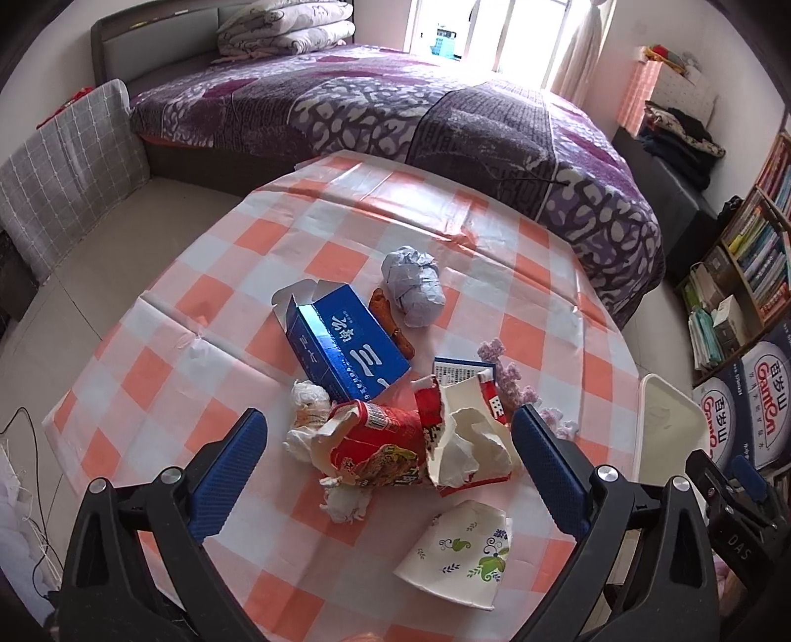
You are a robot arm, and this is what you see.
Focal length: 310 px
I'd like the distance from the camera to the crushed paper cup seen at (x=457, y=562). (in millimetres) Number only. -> 164
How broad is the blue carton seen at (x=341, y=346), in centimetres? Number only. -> 7.2
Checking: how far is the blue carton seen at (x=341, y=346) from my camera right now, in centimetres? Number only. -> 24.0
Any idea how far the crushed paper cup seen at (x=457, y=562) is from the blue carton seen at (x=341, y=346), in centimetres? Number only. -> 19.0
